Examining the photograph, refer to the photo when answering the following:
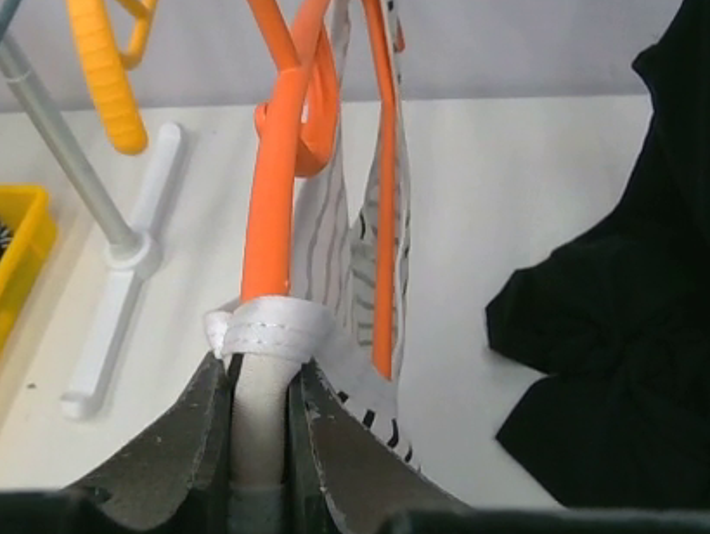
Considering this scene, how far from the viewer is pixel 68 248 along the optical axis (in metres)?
0.74

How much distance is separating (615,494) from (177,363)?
0.38 meters

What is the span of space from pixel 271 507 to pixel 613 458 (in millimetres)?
461

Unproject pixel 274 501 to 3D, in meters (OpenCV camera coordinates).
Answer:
(-0.013, 0.037, 0.106)

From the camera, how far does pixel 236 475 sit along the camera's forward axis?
107 mm

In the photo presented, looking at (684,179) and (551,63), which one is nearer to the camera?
(684,179)

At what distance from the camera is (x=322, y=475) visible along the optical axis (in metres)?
0.08

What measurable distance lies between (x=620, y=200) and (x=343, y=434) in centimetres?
59.3

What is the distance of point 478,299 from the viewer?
629 millimetres

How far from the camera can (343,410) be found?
10.7 centimetres

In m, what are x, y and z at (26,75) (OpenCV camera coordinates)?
(-0.255, -0.149, 0.502)

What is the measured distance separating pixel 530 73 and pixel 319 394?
71.2 cm

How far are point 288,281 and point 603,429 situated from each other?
44.7 cm

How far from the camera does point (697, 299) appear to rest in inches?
20.92

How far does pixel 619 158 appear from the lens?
70.2cm

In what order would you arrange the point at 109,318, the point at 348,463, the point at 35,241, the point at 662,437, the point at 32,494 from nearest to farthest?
the point at 32,494, the point at 348,463, the point at 662,437, the point at 109,318, the point at 35,241

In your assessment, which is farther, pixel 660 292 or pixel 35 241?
pixel 35 241

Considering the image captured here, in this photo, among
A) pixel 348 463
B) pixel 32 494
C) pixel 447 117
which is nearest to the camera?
pixel 32 494

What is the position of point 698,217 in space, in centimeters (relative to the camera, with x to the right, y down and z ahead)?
(24.8, -3.6, 52.1)

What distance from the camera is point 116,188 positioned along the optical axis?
78.5 cm

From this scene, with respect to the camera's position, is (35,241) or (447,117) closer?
(35,241)

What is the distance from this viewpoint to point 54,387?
0.63m

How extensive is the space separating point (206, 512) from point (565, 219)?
0.64 meters
